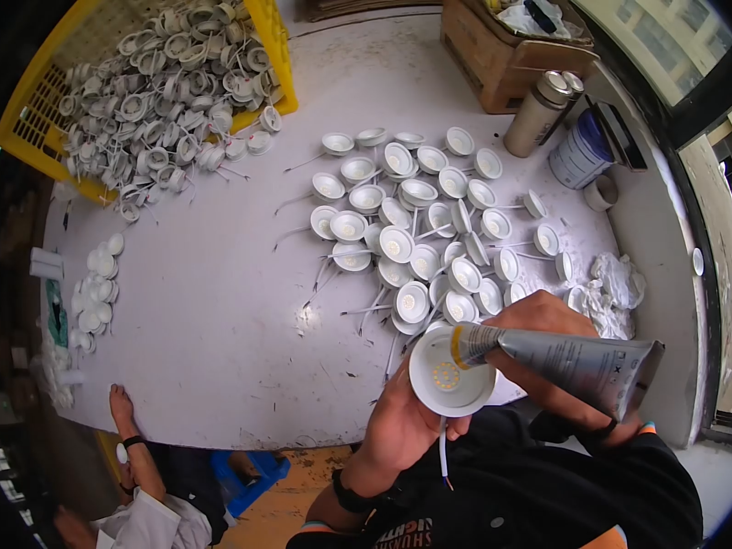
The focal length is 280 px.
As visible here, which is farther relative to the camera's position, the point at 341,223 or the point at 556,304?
the point at 341,223

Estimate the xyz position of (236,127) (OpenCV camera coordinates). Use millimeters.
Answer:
(-354, -395, 627)

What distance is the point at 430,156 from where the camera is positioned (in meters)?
0.557

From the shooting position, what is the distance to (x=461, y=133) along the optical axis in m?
0.565

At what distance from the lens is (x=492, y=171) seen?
1.811 feet

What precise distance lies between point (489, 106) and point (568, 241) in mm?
384

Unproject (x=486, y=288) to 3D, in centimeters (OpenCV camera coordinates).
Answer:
(22.5, 2.7, 49.2)

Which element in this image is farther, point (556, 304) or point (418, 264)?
point (418, 264)

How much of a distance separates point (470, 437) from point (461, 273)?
29.2 centimetres

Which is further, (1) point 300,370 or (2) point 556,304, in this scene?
(1) point 300,370

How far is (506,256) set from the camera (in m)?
0.519

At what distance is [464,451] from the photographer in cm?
31.1

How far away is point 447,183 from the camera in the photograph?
0.560 metres

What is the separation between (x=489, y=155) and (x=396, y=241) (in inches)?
11.85

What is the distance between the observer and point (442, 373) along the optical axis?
213 millimetres

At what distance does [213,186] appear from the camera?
63.1cm

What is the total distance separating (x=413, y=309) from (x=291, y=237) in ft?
0.979

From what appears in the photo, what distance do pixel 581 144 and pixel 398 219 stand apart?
44.8cm

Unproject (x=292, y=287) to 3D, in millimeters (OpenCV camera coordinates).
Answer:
(-152, 27, 569)

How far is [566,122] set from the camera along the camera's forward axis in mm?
564

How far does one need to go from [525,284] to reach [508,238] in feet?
0.348
